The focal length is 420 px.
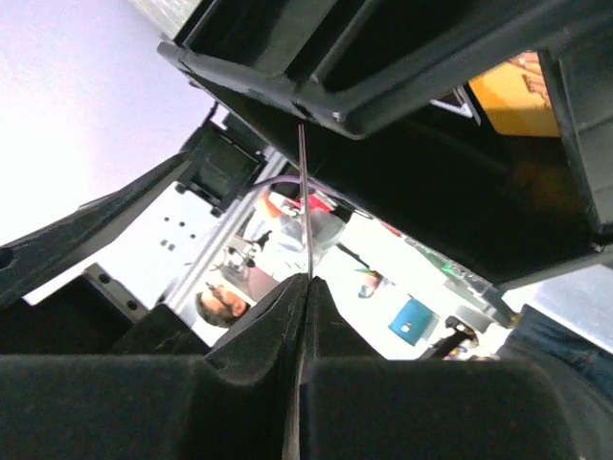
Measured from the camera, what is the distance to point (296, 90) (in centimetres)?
10.1

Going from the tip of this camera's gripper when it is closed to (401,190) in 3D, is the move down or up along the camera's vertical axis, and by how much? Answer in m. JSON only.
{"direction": "up", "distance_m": 0.039}

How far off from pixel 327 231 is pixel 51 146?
1087mm

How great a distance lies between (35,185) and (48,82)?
0.161m

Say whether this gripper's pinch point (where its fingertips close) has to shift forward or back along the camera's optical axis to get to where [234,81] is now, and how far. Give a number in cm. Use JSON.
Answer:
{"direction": "back", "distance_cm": 2.0}

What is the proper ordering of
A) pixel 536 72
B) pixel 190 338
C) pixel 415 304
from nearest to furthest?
pixel 536 72 < pixel 190 338 < pixel 415 304

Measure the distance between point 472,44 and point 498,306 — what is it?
98.9 centimetres

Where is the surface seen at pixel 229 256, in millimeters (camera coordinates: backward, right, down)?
(-1073, -196, 67)

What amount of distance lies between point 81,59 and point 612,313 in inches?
29.92

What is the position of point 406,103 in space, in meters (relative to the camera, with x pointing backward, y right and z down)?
(-0.083, 0.020, -0.026)

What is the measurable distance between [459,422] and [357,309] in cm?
324.3

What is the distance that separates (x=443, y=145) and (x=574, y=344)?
3.055ft

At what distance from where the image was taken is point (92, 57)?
634mm

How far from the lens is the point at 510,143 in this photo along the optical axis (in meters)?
0.186

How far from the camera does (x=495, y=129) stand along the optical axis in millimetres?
183

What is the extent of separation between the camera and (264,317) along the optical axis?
0.329ft

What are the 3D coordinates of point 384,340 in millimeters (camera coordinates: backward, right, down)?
(-2720, 516, 729)

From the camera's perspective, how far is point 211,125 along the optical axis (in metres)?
0.489

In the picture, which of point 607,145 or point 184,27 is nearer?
point 607,145

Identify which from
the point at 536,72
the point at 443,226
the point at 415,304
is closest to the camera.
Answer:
the point at 536,72

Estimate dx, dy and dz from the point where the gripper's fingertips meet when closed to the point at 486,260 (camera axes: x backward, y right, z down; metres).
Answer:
(-0.019, 0.073, -0.006)

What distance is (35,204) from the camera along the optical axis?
68.2 cm

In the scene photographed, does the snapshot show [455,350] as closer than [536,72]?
No

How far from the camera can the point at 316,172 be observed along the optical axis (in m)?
0.252

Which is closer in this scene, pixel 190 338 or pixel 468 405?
pixel 468 405

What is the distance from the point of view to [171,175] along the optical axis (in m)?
0.188

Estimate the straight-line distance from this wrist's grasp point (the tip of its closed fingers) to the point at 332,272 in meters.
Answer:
3.100
